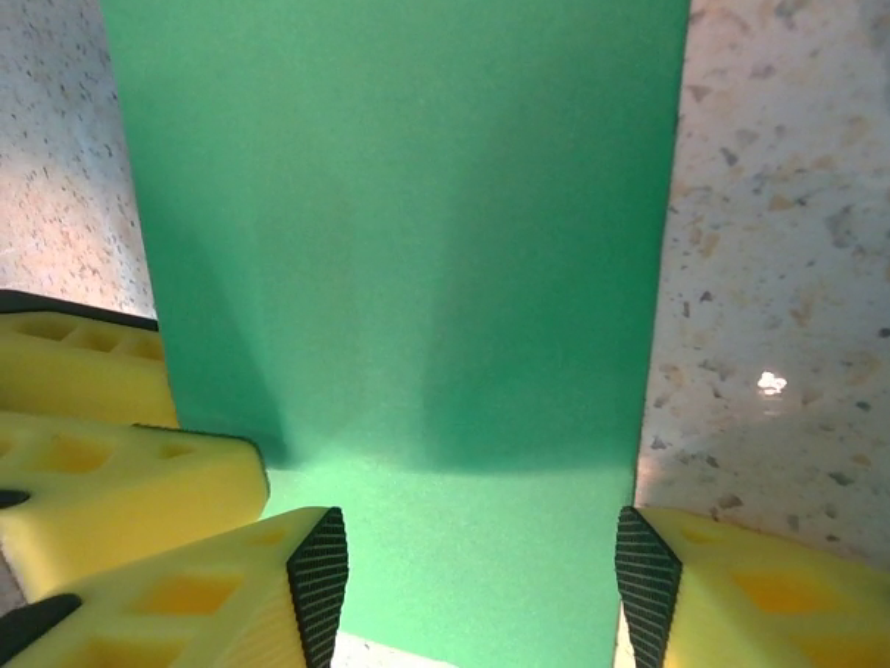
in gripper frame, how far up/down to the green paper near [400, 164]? 5.5 cm up.
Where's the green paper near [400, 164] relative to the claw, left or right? Left.
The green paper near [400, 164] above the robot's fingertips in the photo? Yes.
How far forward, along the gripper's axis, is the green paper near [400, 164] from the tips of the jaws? 2.0 cm.
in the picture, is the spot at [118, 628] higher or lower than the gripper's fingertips Lower.
